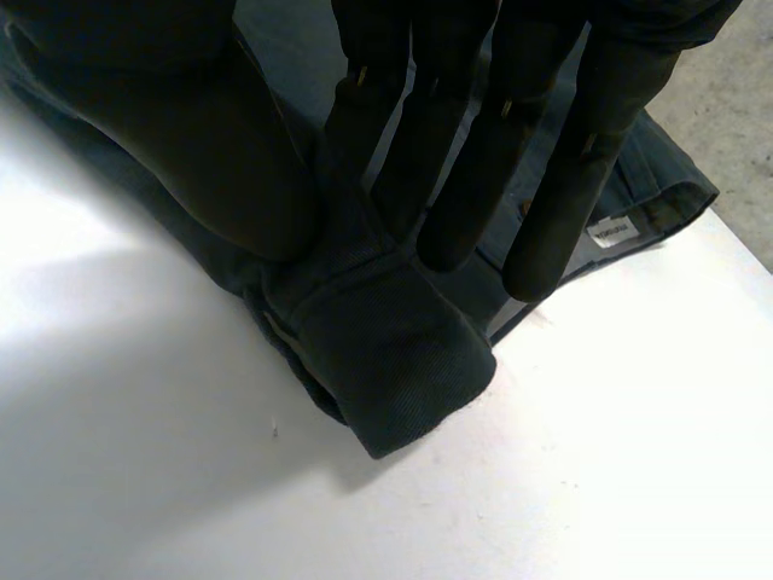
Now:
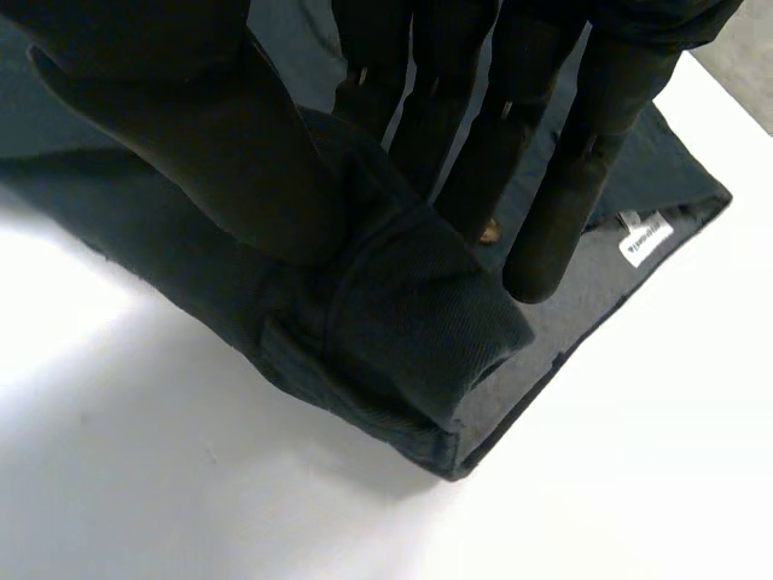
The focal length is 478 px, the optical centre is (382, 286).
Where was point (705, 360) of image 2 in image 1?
[669, 428]
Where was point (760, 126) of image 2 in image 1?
[725, 226]
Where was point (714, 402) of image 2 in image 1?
[678, 477]
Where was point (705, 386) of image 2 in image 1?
[668, 456]
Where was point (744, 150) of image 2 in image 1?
[711, 241]
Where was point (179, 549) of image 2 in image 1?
out of view
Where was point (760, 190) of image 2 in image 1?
[726, 278]
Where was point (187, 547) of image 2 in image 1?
out of view
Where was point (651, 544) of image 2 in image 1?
out of view
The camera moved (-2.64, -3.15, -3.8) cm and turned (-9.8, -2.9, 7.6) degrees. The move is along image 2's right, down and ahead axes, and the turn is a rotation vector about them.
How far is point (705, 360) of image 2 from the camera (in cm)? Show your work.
In image 1: (669, 428)
Lens distortion: small
Without the rotation = (669, 428) rotated by (9.8, 2.9, -7.6) degrees = (705, 306)
Parallax in y = 306 − 360 = -54 px
Pixels from centre = 306 − 286 = 20 px
Depth = (focal length × move down − pixels from centre × move ahead) ÷ parallax = (478 × (-3.15) − 20 × (-3.8)) ÷ (-54) = (-1505.7 − (-76)) ÷ (-54) = -1429.7 ÷ (-54) = 26.5 cm
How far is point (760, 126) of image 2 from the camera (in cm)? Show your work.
In image 1: (725, 226)
Lens distortion: small
Without the rotation = (725, 226) rotated by (9.8, 2.9, -7.6) degrees = (763, 85)
Parallax in y = 85 − 126 = -41 px
Pixels from centre = 85 − 286 = -201 px
Depth = (focal length × move down − pixels from centre × move ahead) ÷ parallax = (478 × (-3.15) − (-201) × (-3.8)) ÷ (-41) = (-1505.7 − 763.8) ÷ (-41) = -2269.5 ÷ (-41) = 55.4 cm
